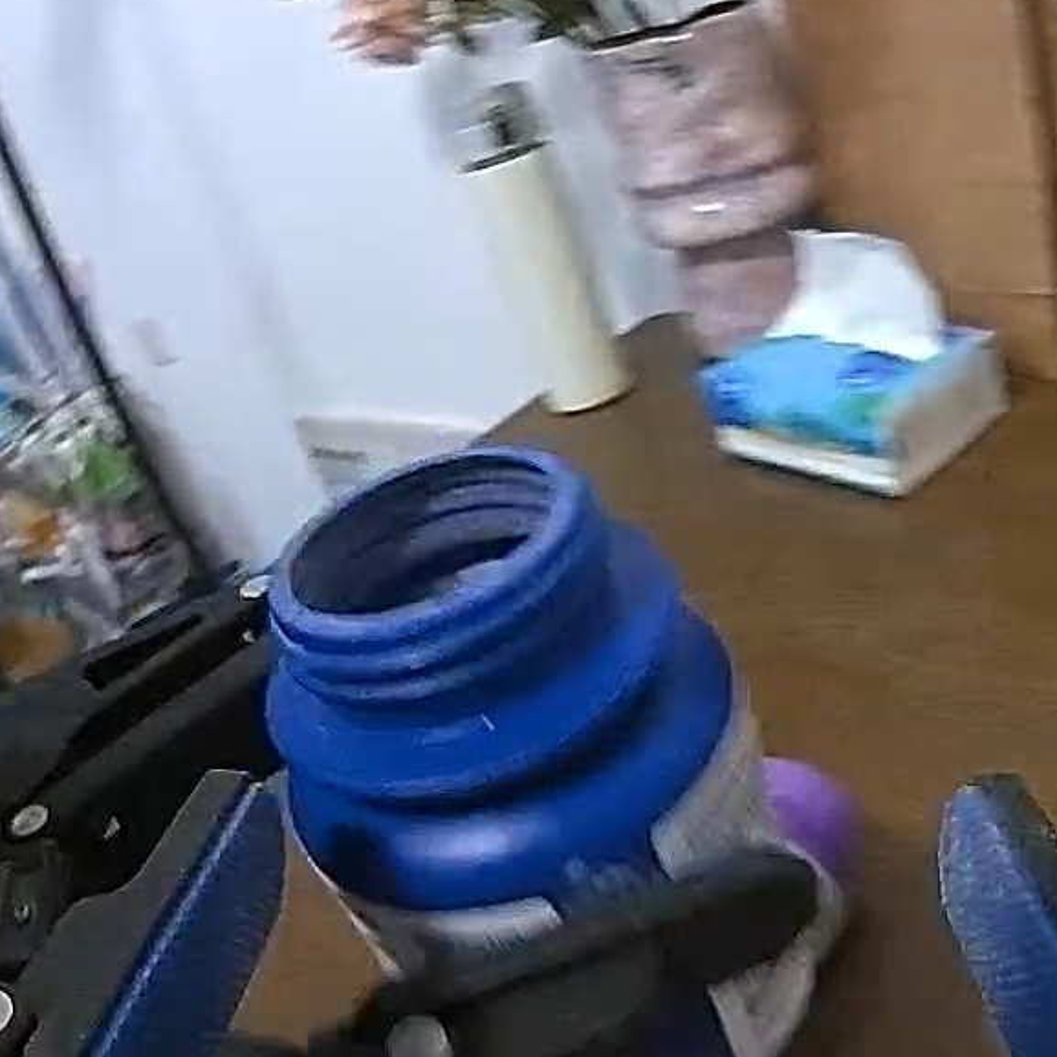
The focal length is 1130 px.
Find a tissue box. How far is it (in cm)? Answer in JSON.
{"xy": [860, 418], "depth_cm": 56.4}
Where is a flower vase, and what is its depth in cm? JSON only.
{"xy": [697, 103], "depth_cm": 70.4}
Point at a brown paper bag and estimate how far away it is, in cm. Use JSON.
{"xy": [940, 54], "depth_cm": 60.6}
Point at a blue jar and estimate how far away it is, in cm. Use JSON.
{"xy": [502, 715], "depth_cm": 12.0}
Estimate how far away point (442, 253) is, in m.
1.151
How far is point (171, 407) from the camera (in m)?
1.886
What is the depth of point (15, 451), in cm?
192.2
